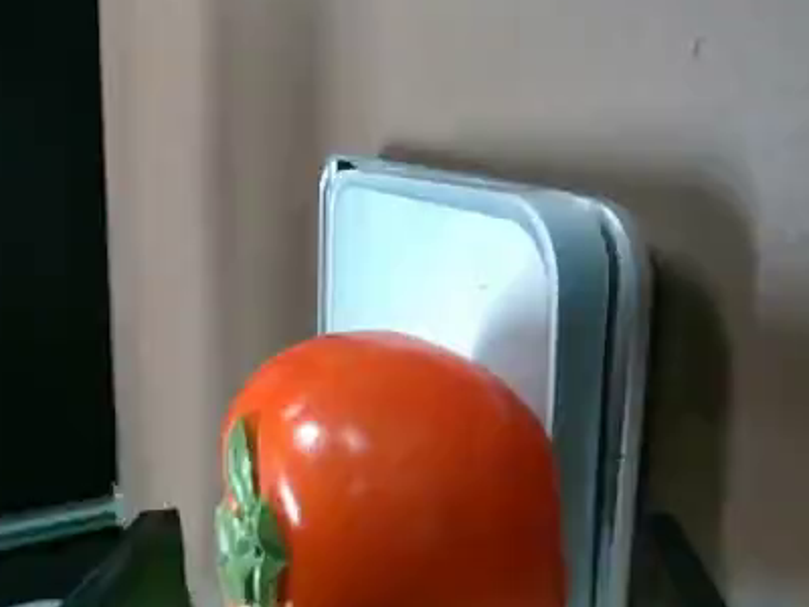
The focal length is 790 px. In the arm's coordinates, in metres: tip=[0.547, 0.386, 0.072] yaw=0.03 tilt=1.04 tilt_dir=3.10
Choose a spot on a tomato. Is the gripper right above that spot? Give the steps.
Tomato: at (407, 587)
Where the gripper would land: (414, 520)
Error right in the picture: about 0.020 m
Error up in the picture: about -0.003 m
Picture right, in the arm's axes = (cos(yaw), sin(yaw)) = (cos(0.03), sin(0.03)) = (1.000, 0.030)
Picture up, in the arm's axes = (-sin(yaw), cos(yaw)) = (-0.030, 1.000)
Move = error right * picture right + error up * picture up = 0.020 * (1.000, 0.030) + (-0.003) * (-0.030, 1.000) = (0.020, -0.002) m
Goal = tip + move = (0.547, 0.386) + (0.020, -0.002) = (0.567, 0.384) m
Length of the move = sqrt(0.020^2 + (-0.002)^2) = 0.02010 m
Lined up (within 0.02 m)? 0.02010 >= 0.02, so no
